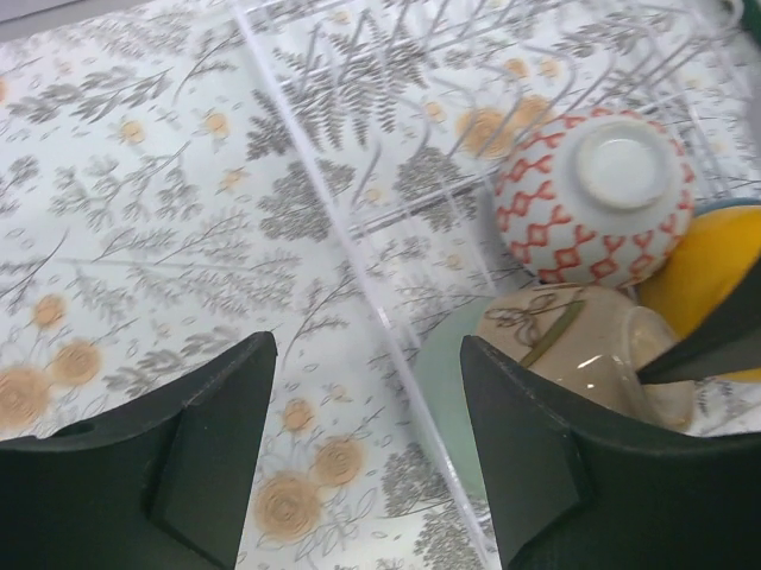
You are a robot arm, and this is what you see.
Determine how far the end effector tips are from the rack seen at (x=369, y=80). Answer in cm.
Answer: 25.7 centimeters
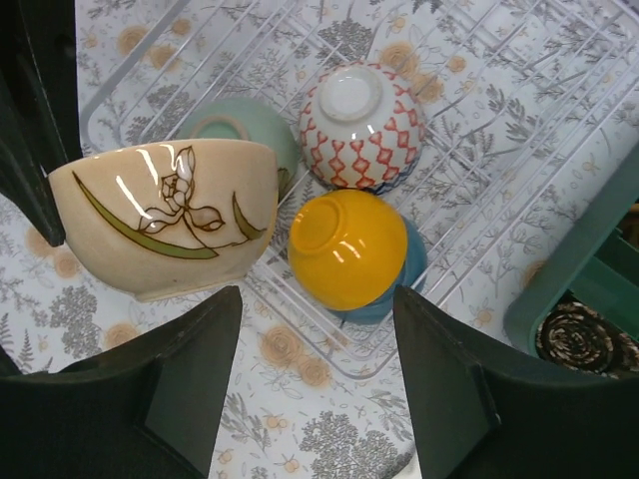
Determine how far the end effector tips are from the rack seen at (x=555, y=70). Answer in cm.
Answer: 38.7 centimeters
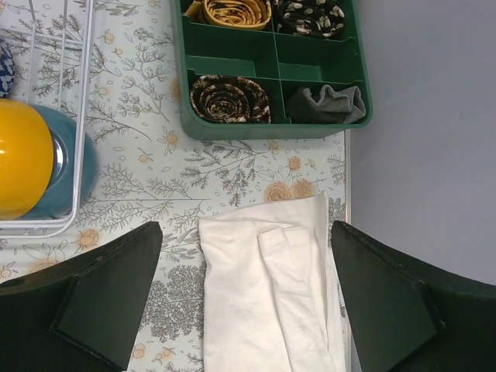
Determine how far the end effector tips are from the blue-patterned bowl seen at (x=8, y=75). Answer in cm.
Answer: 30.6 centimeters
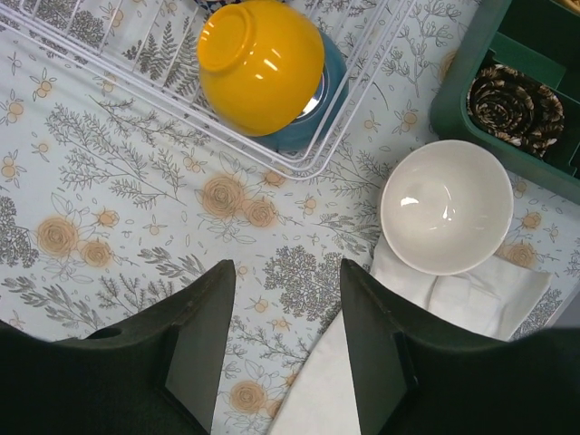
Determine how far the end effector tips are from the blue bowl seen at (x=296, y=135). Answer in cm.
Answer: 18.1 centimeters
